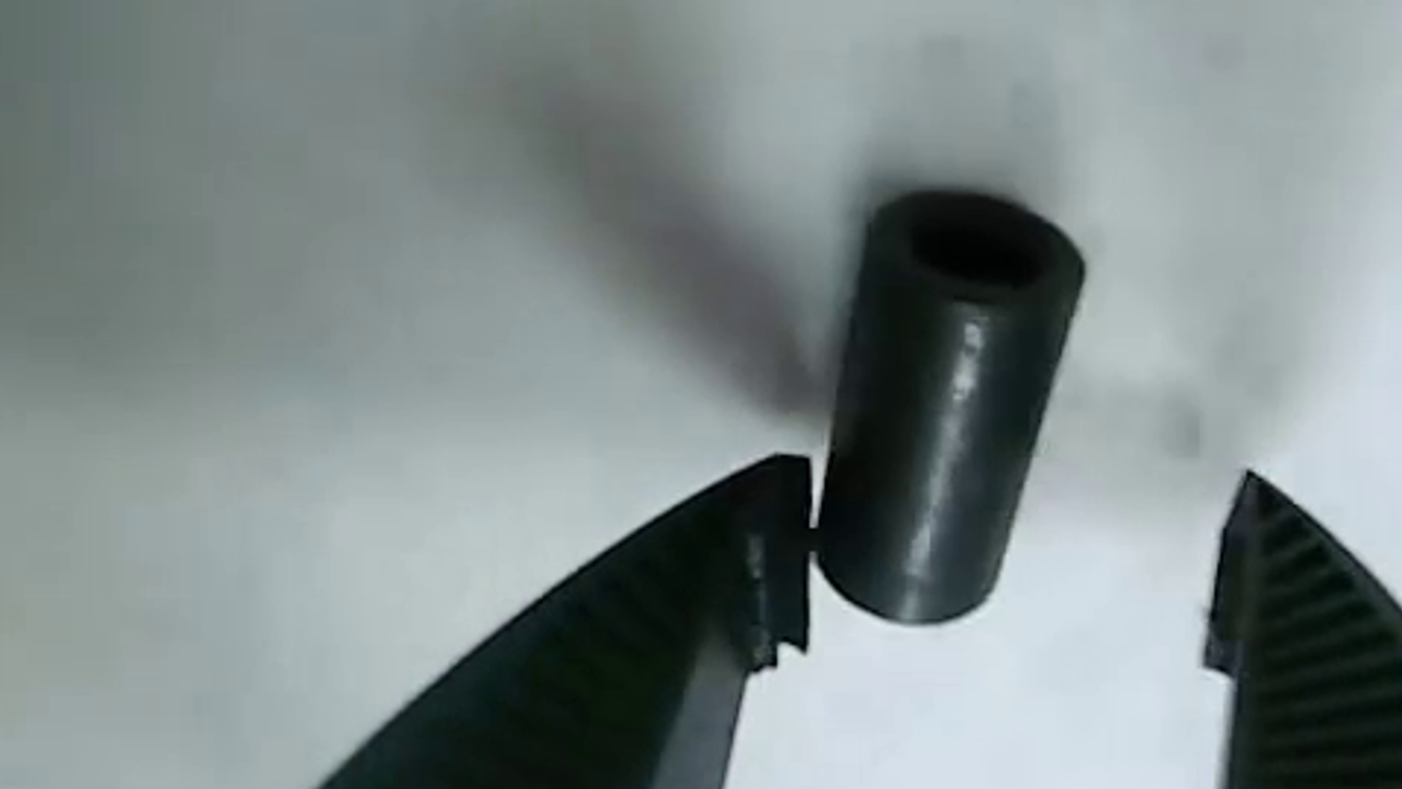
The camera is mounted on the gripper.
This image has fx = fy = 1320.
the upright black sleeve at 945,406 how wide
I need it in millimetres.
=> about 21 mm
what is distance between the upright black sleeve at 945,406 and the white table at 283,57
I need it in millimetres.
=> about 73 mm
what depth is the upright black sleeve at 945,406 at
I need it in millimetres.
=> about 130 mm
